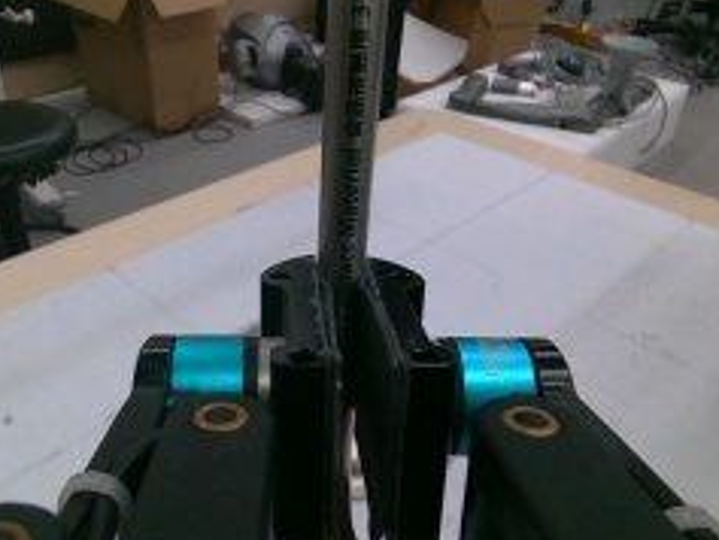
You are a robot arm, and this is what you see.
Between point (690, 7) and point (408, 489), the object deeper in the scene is point (690, 7).
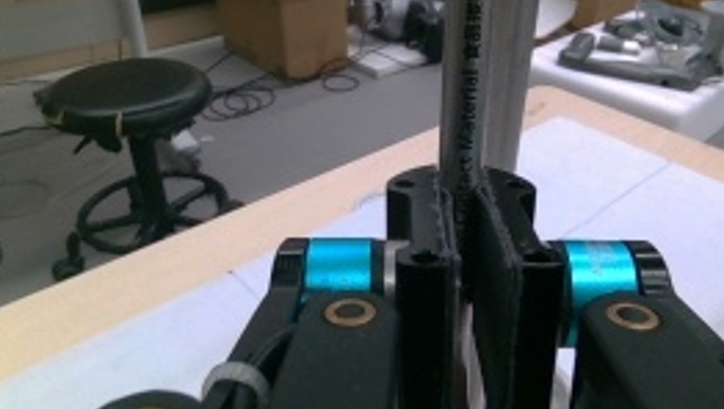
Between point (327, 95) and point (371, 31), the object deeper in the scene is point (371, 31).
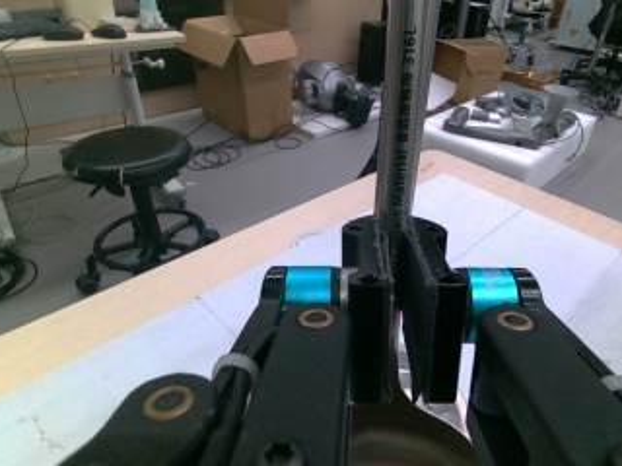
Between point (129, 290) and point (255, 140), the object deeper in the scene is point (255, 140).
